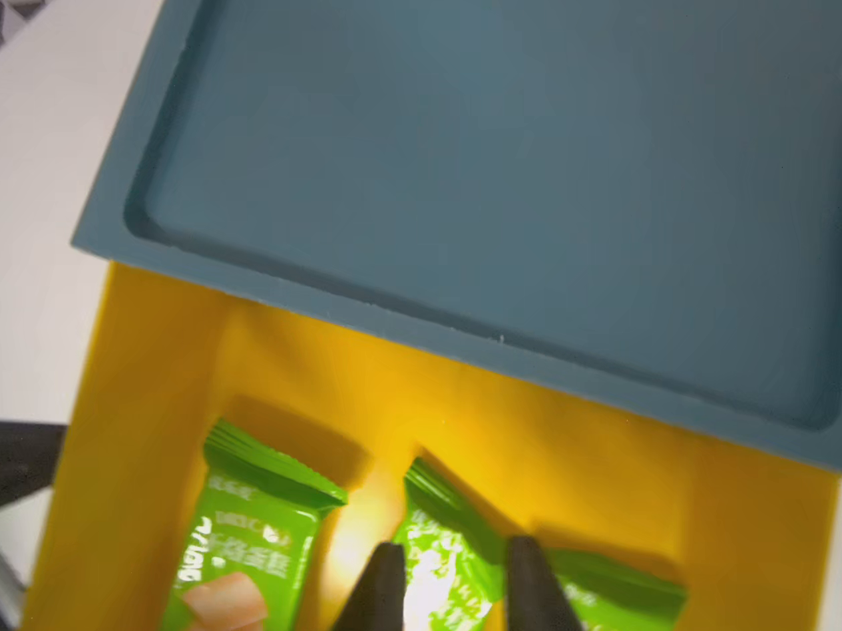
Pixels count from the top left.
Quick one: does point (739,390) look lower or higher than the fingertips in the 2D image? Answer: higher
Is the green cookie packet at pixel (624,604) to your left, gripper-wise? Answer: nope
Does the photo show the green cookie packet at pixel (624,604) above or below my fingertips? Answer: below
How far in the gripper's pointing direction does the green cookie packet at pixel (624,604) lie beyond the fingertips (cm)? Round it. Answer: 4
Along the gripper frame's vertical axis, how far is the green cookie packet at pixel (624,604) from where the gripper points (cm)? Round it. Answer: 8 down
